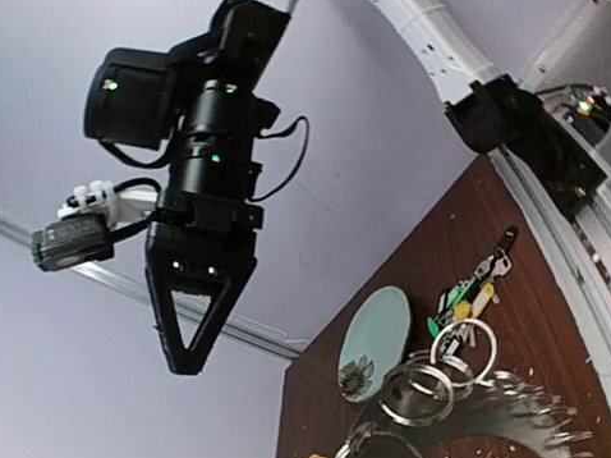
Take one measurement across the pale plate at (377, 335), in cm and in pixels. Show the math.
Real span ≈ 19.3 cm
Edge pixels: (355, 401), (393, 287)
Apparent span = √((393 - 355)² + (401 - 287)²) = 120 px
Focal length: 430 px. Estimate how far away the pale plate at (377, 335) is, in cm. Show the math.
Depth = focal length · real span / apparent span = 430 · 19.3 / 120 = 69.2 cm
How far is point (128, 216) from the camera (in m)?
0.257
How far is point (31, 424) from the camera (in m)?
0.665
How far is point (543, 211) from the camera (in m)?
0.464
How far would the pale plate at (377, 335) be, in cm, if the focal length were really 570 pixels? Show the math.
Depth = focal length · real span / apparent span = 570 · 19.3 / 120 = 91.7 cm
